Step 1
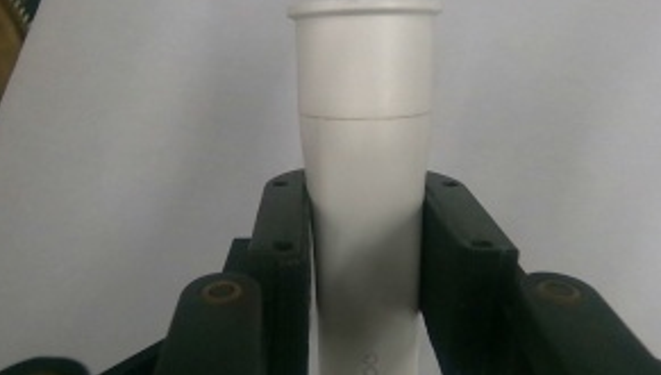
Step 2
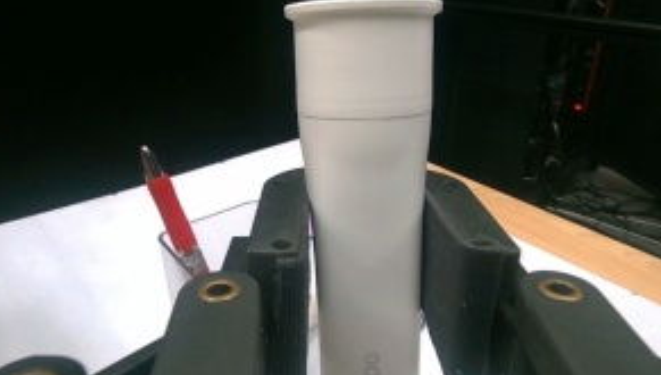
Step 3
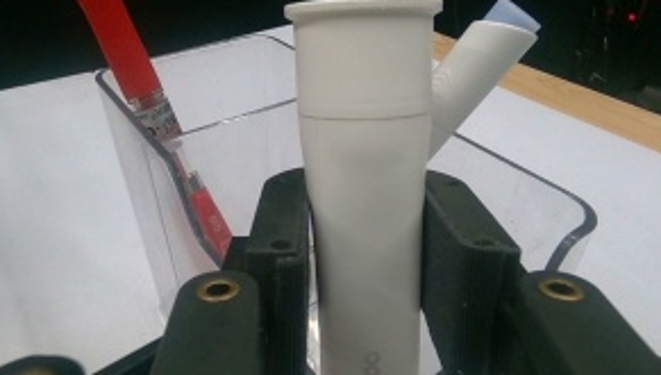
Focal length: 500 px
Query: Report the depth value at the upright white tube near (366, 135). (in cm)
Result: About 7.9 centimetres.
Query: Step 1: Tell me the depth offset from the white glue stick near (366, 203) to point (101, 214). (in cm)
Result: About 4.4 centimetres.
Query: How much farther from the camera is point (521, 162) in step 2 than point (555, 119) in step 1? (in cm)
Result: 150.9 centimetres.
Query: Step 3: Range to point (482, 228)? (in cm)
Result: About 7.8 centimetres.
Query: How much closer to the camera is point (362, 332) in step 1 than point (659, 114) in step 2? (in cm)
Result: 165.6 centimetres.
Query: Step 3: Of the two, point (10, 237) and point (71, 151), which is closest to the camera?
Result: Point (10, 237).
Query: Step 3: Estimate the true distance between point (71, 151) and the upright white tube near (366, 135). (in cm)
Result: About 28.0 centimetres.
